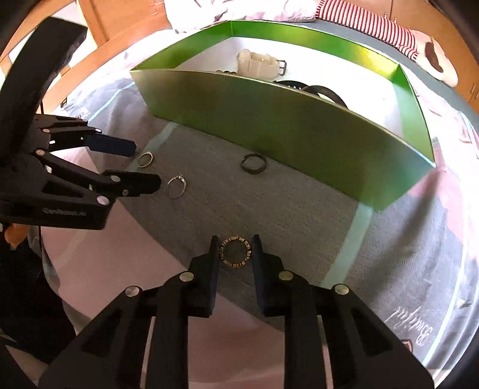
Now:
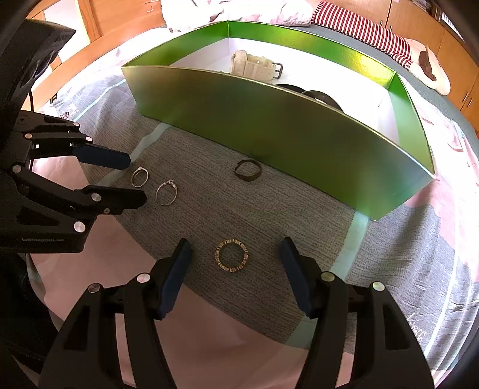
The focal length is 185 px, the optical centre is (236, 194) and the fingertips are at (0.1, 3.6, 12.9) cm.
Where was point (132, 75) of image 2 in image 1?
[140, 79]
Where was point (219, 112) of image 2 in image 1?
[224, 110]
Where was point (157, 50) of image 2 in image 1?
[164, 52]
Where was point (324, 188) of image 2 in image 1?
[328, 181]
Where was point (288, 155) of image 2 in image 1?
[291, 149]
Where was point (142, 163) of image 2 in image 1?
[153, 160]
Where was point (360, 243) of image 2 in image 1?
[364, 234]
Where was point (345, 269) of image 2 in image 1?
[349, 260]
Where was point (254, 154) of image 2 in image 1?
[260, 149]
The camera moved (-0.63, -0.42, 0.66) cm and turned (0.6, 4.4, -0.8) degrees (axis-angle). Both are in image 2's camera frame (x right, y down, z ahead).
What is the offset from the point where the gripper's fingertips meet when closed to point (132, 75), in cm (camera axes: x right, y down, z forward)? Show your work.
Same point in image 1: (140, 79)
Lens distortion: too large to triangulate
Depth ≈ 13.2 cm
Right of the camera ≈ -10.2 cm
Down from the camera ≈ -11.7 cm
Offset = (right, down, depth) - fingertips = (-10.2, -11.7, 13.2) - (0.1, 3.6, 12.9) = (-10.3, -15.3, 0.3) cm
Would closing now pinch that exact spot? no
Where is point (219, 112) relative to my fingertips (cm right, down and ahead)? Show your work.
Same point in image 1: (224, 110)
Lens distortion: small
Corrected for the turn = (224, 110) rotated by (-0.6, -4.4, 0.8) degrees = (211, 111)
Parallax in x = 211 - 219 = -8 px, too small to triangulate
Depth ≈ 12.5 cm
Right of the camera ≈ -1.2 cm
Down from the camera ≈ -6.0 cm
Offset = (right, down, depth) - fingertips = (-1.2, -6.0, 12.5) - (0.1, 3.6, 12.9) = (-1.3, -9.6, -0.4) cm
Would closing now pinch that exact spot? no
